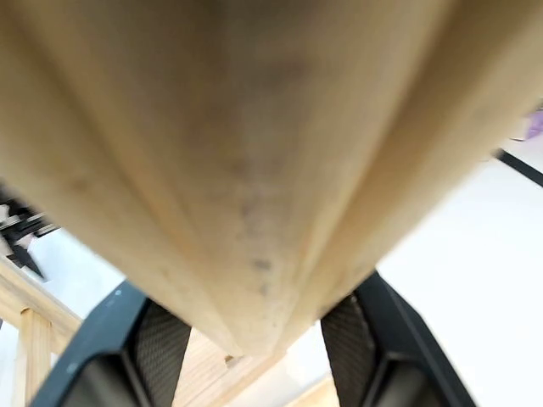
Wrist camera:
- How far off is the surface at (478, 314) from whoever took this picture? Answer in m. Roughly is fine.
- 0.33 meters
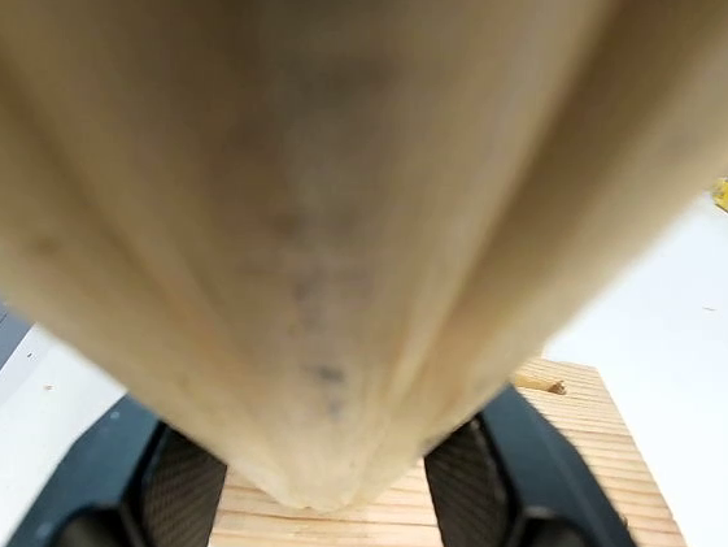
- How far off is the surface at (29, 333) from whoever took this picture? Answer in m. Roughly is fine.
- 0.23 meters
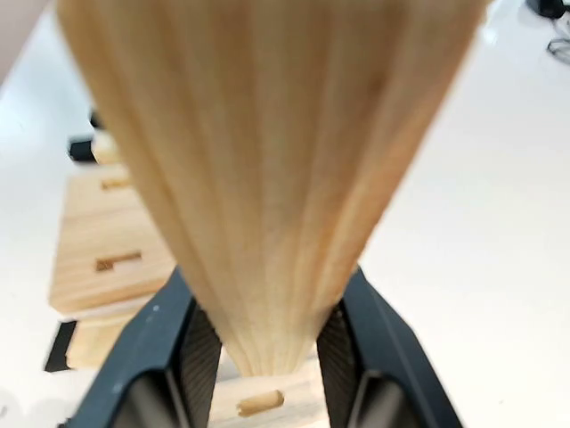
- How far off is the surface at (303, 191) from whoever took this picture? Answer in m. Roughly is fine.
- 0.04 meters
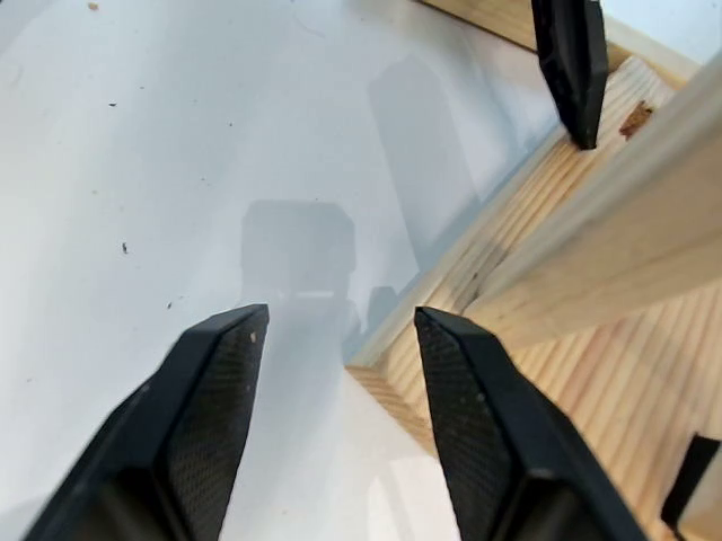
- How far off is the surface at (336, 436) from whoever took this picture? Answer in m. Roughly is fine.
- 0.11 meters
